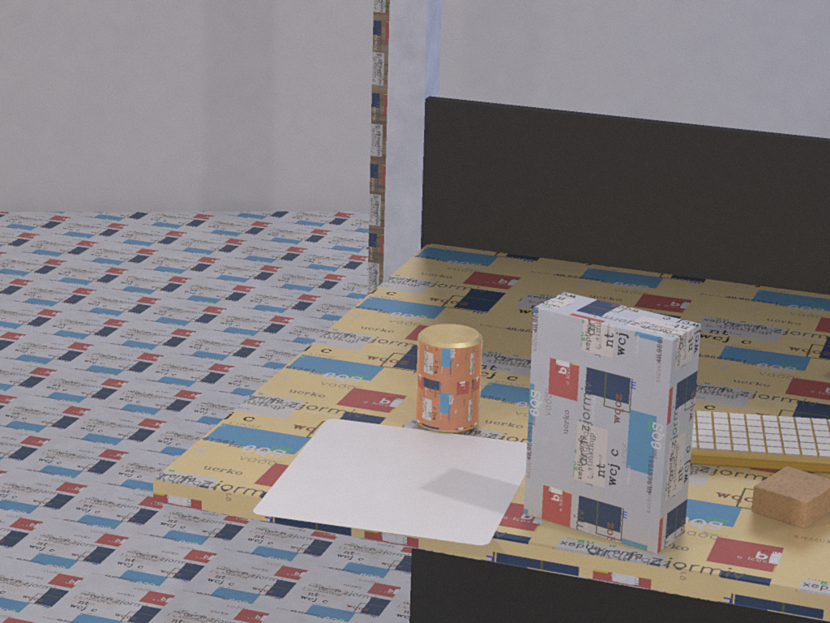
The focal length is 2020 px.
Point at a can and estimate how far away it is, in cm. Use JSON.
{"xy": [448, 378], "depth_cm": 229.5}
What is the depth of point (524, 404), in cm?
241.4
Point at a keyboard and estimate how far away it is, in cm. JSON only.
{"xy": [760, 441], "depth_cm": 228.1}
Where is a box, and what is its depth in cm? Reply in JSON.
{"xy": [611, 420], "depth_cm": 202.9}
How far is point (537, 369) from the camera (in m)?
2.064
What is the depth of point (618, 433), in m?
2.028
